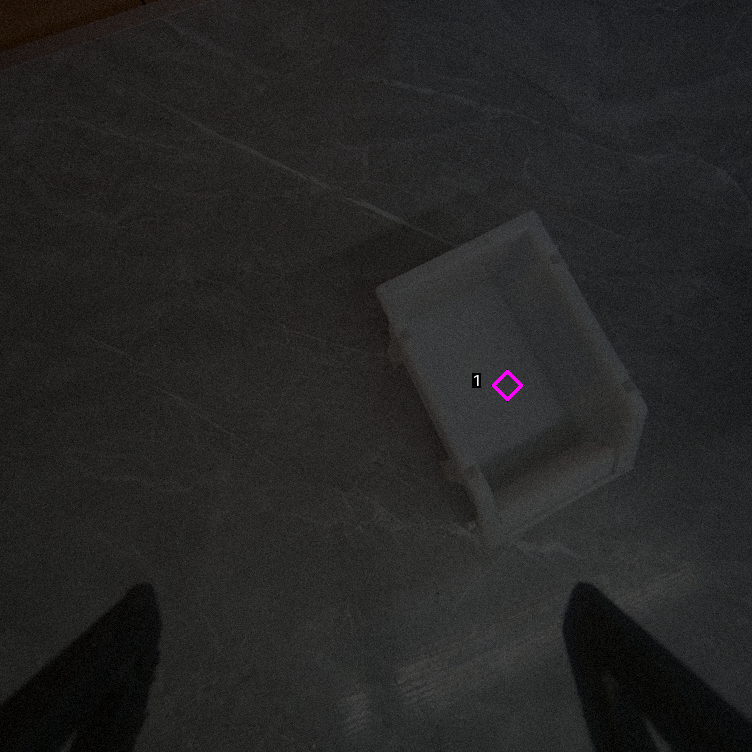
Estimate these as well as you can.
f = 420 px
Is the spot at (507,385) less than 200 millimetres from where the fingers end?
no
